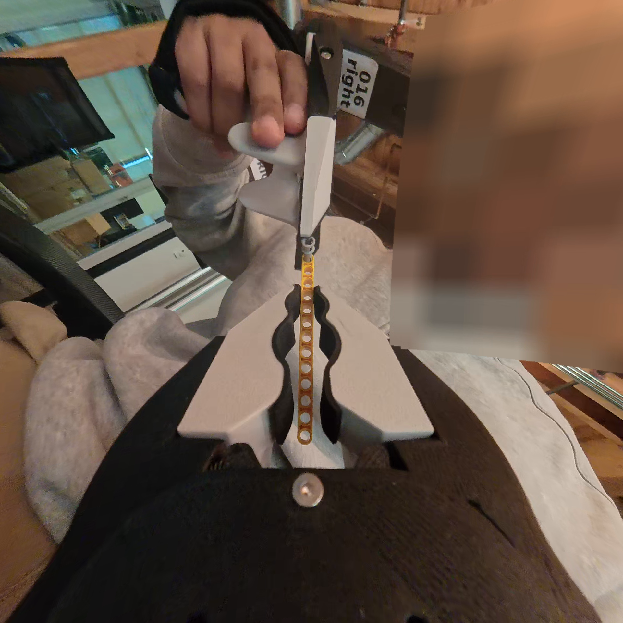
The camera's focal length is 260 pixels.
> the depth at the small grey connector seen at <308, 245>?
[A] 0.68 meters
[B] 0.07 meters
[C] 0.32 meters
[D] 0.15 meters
D
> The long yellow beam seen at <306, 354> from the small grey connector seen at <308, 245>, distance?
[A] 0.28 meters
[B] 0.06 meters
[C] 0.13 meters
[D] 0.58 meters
B
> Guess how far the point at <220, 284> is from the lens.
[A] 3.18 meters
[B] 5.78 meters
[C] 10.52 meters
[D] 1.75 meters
A
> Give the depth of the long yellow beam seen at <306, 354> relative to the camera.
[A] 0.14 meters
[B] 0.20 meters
A
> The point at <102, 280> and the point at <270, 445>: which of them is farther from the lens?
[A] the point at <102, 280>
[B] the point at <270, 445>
A
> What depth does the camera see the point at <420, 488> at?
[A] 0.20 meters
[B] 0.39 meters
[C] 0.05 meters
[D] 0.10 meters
C
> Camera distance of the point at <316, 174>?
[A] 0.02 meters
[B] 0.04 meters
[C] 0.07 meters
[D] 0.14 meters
D
